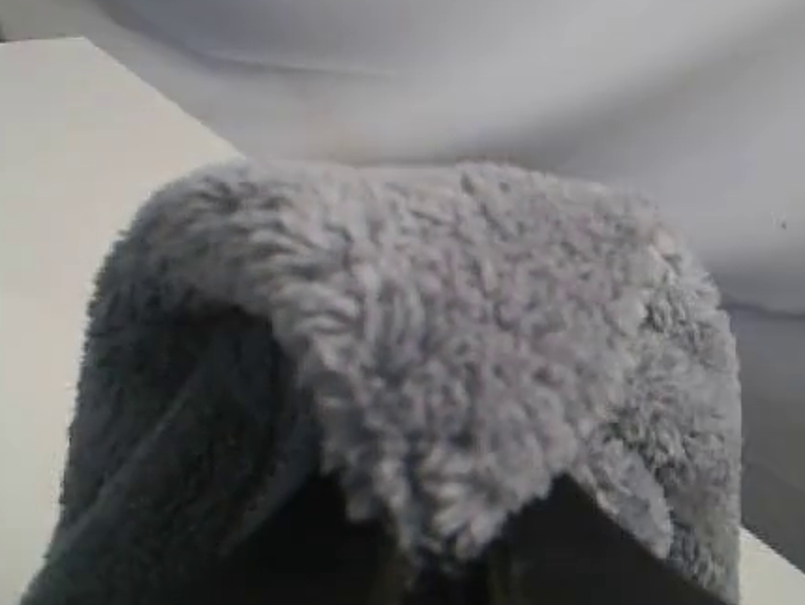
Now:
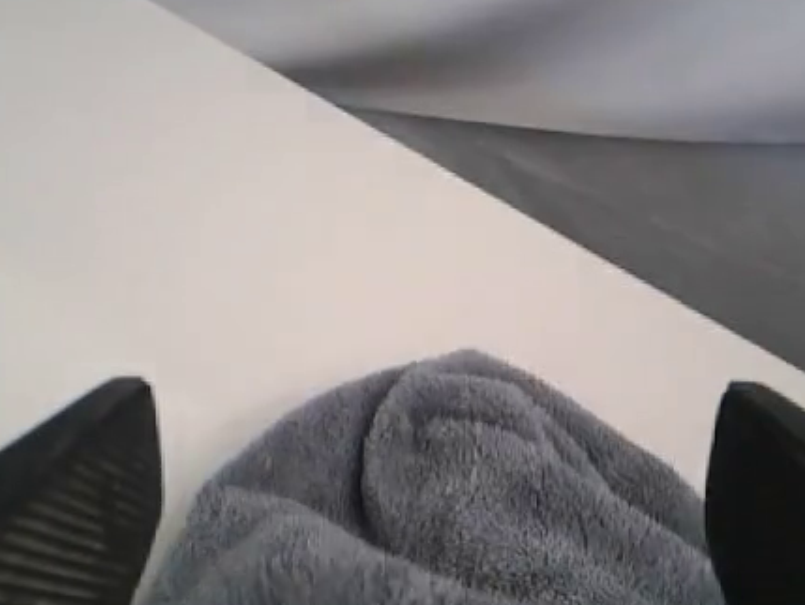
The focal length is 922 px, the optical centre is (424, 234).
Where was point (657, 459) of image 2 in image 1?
hidden
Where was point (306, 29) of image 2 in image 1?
[300, 145]
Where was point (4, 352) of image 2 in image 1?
[19, 362]
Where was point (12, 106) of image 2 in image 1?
[44, 170]
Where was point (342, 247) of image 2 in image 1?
hidden
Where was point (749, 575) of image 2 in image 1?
on the gripper
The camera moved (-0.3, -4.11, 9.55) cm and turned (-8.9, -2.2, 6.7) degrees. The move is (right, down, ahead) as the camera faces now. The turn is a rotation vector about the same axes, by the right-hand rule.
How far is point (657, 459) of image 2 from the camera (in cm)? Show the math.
Match in image 1: hidden, so can't triangulate
Depth by eye ≈ 43.0 cm
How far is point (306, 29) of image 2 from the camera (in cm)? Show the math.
Match in image 1: (300, 145)
Lens distortion: small
Corrected for the turn = (300, 145) rotated by (8.9, 2.2, -6.7) degrees = (315, 12)
Shift in y = 12 - 29 = -17 px
Pixels from centre = 12 - 234 = -222 px
Depth = (focal length × move down - pixels from centre × move ahead) / shift = (922 × (-4.11) - (-222) × 9.55) / (-17) = (-3789.42 - (-2120.1)) / (-17) = -1669.32 / (-17) = 98.2 cm
